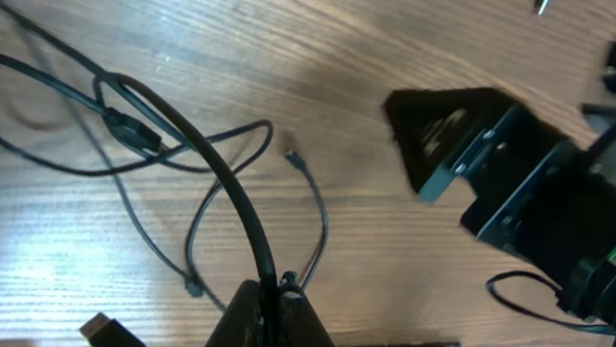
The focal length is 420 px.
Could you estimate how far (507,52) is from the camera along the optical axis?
489 millimetres

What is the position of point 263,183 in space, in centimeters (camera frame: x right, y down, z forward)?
(-4.4, 0.9, 40.4)

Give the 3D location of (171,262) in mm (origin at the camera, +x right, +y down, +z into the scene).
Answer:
(-128, 83, 389)

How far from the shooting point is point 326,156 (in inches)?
16.76

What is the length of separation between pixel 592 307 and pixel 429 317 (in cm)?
42.0

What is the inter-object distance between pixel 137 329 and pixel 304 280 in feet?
0.584

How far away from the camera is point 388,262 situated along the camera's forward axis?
0.521 metres

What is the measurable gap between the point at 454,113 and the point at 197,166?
22.5cm

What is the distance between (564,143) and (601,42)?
46.3 centimetres

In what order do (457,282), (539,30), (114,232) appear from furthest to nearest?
(457,282)
(539,30)
(114,232)

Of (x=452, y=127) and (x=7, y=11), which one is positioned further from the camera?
(x=7, y=11)

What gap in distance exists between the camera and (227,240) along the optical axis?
40.8 cm

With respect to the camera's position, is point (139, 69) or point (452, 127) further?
point (139, 69)

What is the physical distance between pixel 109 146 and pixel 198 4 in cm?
13.5

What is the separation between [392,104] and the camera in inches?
10.52

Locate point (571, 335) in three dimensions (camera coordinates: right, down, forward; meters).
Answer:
(0.473, 0.292, 0.803)

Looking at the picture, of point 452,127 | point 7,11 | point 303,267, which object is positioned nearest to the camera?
point 452,127

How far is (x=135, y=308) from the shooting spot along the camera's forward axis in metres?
0.389

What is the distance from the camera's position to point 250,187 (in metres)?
0.399

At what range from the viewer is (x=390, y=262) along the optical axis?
0.522 meters

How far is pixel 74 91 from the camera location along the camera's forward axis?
0.989ft

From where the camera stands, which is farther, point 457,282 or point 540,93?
point 457,282

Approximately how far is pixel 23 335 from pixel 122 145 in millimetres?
189
